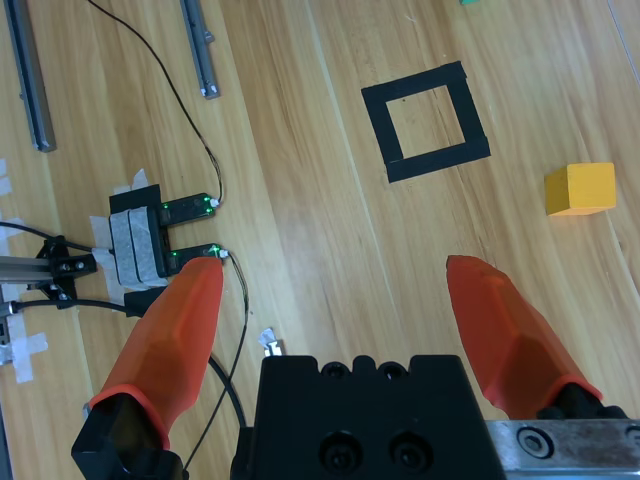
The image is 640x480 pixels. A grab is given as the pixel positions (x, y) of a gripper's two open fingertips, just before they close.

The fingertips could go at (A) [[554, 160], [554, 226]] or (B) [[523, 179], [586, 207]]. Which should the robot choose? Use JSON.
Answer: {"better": "A", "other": "finger_hits_object"}

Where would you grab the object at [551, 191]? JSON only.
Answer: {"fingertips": [[565, 158], [582, 229]]}

